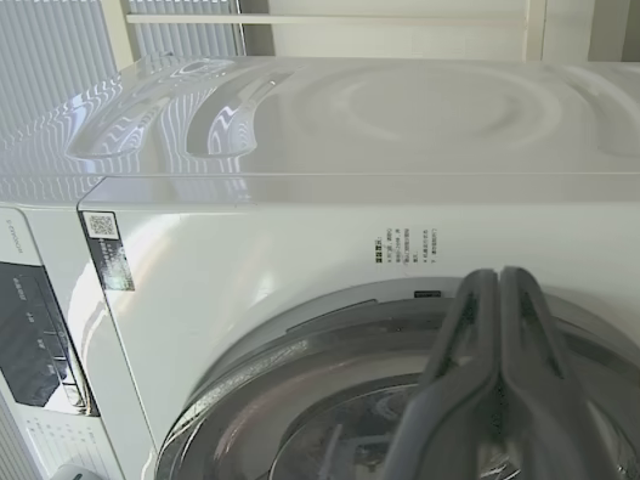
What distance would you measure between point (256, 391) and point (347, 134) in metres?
0.211

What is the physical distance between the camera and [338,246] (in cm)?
42.7

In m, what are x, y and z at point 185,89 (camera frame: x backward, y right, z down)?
(-0.631, -0.129, -0.150)

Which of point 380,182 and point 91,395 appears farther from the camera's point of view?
point 91,395

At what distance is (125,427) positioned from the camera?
552mm

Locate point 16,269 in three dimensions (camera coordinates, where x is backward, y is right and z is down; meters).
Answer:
(-0.481, -0.205, 0.019)

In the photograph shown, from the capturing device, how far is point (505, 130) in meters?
0.480

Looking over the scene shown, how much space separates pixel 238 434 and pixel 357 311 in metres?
0.143

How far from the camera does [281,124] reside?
536 millimetres

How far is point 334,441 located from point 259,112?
29.5 centimetres

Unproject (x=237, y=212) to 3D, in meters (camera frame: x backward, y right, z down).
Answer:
(-0.426, -0.052, -0.019)

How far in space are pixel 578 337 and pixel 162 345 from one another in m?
0.308

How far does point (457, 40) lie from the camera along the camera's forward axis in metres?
0.992

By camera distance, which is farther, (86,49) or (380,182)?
(86,49)

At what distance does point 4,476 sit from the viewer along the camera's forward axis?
166.8 cm

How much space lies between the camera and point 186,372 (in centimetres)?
50.7

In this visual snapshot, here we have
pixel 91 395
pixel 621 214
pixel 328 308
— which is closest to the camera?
pixel 621 214

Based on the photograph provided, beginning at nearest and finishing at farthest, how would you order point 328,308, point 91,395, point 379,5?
point 328,308, point 91,395, point 379,5

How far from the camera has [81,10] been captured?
106.7cm

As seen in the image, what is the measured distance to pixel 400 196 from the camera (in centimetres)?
41.4

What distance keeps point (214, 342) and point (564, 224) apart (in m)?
0.274

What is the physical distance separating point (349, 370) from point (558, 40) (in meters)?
0.786

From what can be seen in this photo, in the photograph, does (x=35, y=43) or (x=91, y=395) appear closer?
(x=91, y=395)
